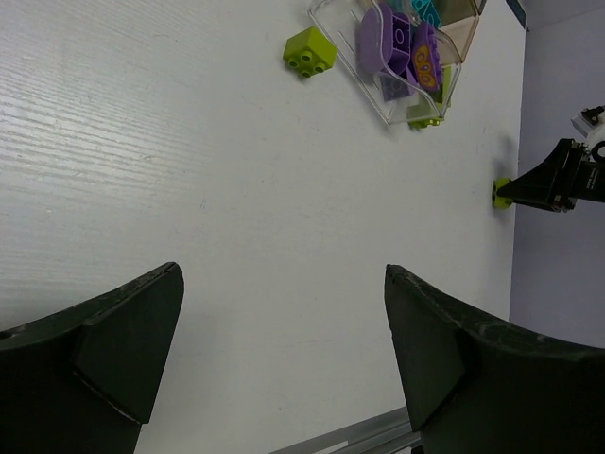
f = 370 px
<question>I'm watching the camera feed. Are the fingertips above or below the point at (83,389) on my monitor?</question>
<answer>Above</answer>
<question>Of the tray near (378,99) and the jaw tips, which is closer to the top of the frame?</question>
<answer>The tray near (378,99)</answer>
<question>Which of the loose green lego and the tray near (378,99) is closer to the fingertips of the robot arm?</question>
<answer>The loose green lego</answer>
